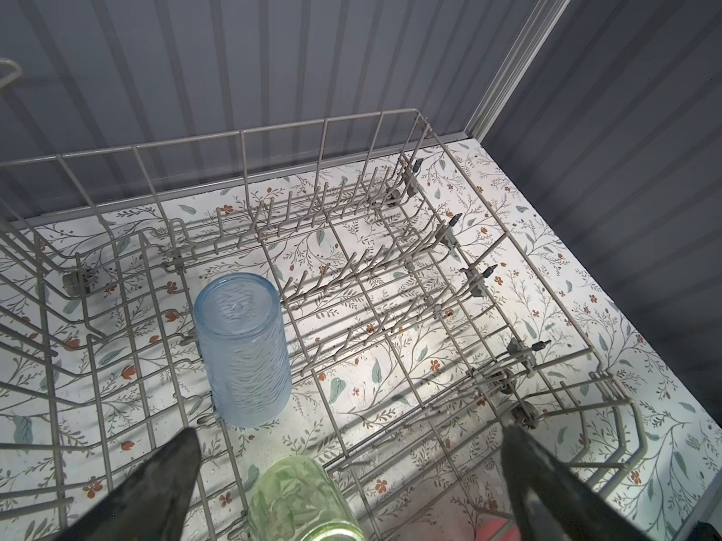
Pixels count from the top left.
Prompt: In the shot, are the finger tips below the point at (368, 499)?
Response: no

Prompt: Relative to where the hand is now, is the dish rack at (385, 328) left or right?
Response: right

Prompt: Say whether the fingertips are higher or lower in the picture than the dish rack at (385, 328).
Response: lower

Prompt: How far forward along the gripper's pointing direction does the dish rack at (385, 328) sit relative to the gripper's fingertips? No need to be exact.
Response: 31 centimetres

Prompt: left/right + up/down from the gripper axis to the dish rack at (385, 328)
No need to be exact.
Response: right 6 centimetres, then down 19 centimetres

